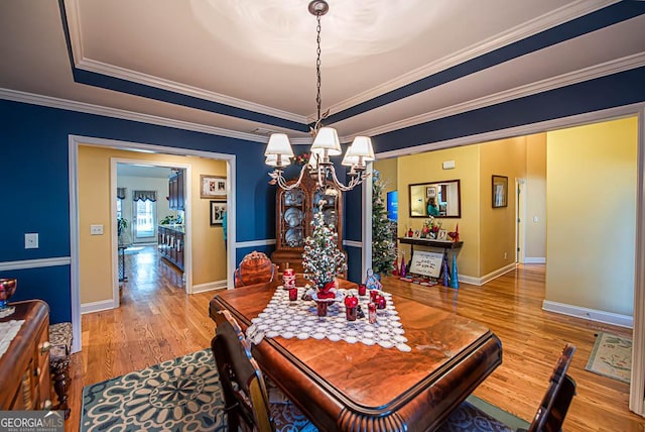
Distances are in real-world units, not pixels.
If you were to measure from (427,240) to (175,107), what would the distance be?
467 centimetres

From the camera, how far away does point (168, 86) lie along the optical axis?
2711 mm

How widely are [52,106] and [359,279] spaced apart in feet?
12.6

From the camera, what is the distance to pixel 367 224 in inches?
159

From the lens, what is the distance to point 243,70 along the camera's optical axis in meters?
2.47

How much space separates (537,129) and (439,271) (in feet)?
11.6

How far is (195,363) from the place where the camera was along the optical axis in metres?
2.71

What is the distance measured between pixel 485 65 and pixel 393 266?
403 centimetres

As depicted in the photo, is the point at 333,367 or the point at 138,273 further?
the point at 138,273

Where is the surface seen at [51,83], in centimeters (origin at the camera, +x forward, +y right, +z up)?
(237, -220, 108)

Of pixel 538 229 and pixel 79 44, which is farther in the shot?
pixel 538 229

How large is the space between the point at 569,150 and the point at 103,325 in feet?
20.7

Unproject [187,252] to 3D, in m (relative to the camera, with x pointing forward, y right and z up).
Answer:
(4.88, -2.25, -0.62)

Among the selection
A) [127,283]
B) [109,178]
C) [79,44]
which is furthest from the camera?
[127,283]

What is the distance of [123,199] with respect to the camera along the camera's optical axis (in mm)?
10477

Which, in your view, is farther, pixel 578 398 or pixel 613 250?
pixel 613 250

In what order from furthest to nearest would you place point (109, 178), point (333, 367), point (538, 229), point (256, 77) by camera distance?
point (538, 229), point (109, 178), point (256, 77), point (333, 367)

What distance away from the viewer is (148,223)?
1120 cm

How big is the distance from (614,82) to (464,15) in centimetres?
129

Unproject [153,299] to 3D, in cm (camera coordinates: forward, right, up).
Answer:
(459, -266, -131)

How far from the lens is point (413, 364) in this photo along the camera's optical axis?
3.98ft

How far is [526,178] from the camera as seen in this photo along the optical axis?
22.6ft

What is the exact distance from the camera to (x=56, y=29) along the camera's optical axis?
1.67 m
